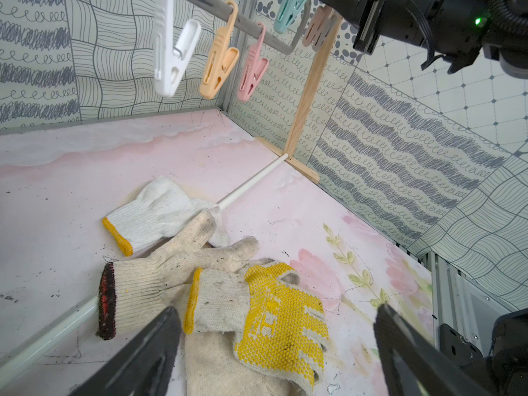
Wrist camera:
the white rod located at column 14, row 367 less than 0.5 m from the end effector fingertips
True or false?
Answer: True.
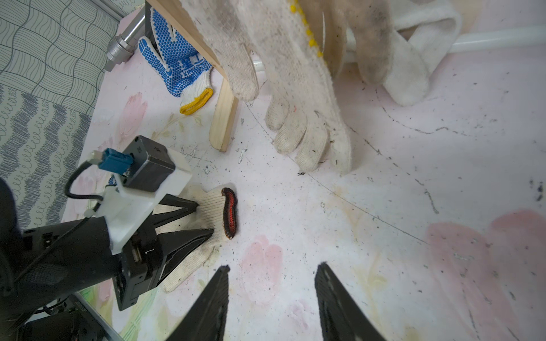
the white rod located at column 495, row 40 less than 0.6 m from the end effector fingertips
True or false?
Answer: True.
